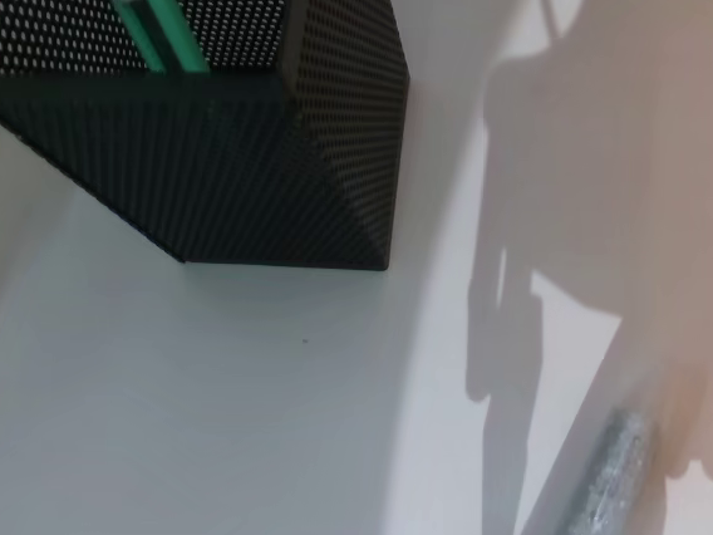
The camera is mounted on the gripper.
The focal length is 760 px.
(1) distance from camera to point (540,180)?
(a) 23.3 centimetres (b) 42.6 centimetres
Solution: a
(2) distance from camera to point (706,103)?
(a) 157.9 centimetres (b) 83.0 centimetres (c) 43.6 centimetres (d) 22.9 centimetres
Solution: d
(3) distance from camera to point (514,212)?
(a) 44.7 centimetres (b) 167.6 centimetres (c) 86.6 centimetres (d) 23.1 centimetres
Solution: d
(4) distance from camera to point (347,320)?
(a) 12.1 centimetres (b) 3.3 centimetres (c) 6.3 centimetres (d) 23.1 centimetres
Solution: d
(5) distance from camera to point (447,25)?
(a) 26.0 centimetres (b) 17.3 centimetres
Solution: a
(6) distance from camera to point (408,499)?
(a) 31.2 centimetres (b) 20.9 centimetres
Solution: b
